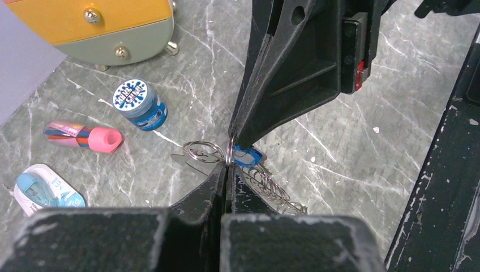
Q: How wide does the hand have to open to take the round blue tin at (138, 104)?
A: 0.06 meters
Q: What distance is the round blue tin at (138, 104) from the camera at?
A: 0.37 meters
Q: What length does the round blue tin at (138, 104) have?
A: 0.09 meters
